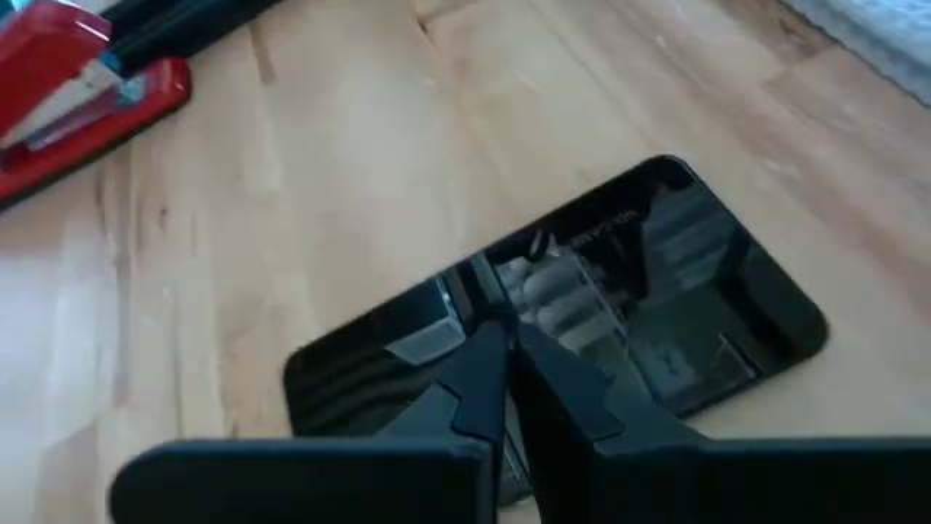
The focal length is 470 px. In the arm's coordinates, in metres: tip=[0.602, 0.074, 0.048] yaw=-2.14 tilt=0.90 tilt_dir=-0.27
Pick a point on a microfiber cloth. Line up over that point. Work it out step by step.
Microfiber cloth: pixel (880, 28)
Spot straight below the gripper: (550, 391)
Error right in the picture: about 0.122 m
Error up in the picture: about 0.109 m
Picture right, in the arm's axes = (cos(yaw), sin(yaw)) = (cos(-2.14), sin(-2.14)) = (-0.539, -0.842)
Picture up, in the arm's axes = (-sin(yaw), cos(yaw)) = (0.842, -0.539)
Move = error right * picture right + error up * picture up = 0.122 * (-0.539, -0.842) + 0.109 * (0.842, -0.539) = (0.026, -0.161) m
Target = tip + move = (0.602, 0.074) + (0.026, -0.161) = (0.628, -0.087) m
Length of the move = sqrt(0.026^2 + (-0.161)^2) = 0.163 m
Lined up before moving (within 0.02 m)? 0.163 >= 0.02, so no
